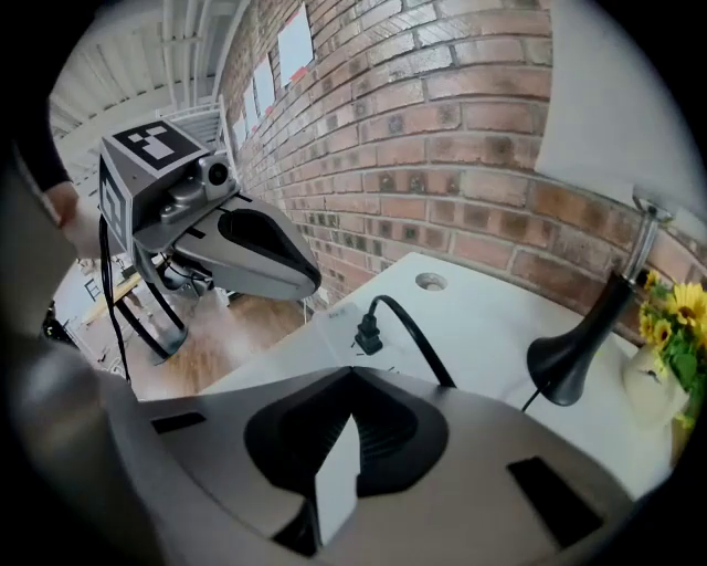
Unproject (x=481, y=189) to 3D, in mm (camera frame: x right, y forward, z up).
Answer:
(222, 222, 158)

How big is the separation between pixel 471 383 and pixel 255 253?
0.22 m

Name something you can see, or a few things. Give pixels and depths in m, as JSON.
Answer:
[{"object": "white power strip", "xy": [331, 315], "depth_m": 0.201}, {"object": "black plug", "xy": [368, 328], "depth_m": 0.153}]

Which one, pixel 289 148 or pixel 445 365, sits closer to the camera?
pixel 445 365

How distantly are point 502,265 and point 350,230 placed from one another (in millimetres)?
413

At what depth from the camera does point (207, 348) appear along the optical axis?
104.2cm

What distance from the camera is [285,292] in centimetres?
11.2

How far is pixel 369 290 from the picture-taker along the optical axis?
28.4 cm

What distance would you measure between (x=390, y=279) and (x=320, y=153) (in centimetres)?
45.2

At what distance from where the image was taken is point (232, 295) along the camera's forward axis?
1568mm

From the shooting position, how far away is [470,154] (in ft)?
0.67

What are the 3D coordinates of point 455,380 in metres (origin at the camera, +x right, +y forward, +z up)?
(0.105, 0.139, -0.100)

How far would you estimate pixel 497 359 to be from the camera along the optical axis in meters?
0.14

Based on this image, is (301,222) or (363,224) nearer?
(363,224)

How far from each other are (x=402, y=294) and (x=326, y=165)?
0.46m

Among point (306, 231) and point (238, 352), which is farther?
point (238, 352)

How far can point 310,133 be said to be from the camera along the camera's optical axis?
1.393ft

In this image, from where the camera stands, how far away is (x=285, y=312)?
132.3 cm
